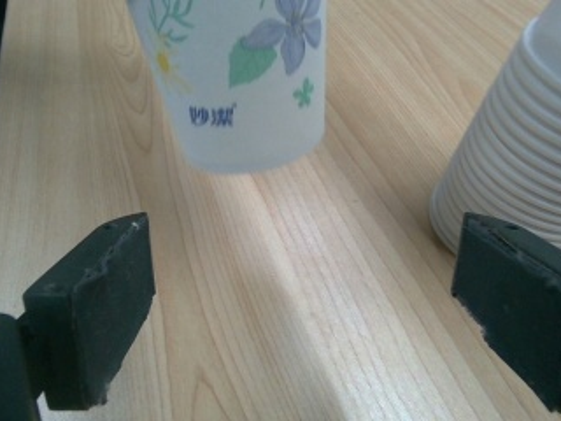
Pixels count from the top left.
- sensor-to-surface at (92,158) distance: 234 mm
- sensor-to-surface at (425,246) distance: 202 mm
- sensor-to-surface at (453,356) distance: 168 mm
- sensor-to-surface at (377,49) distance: 316 mm
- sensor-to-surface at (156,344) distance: 167 mm
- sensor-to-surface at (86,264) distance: 72 mm
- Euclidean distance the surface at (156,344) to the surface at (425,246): 141 mm
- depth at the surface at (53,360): 65 mm
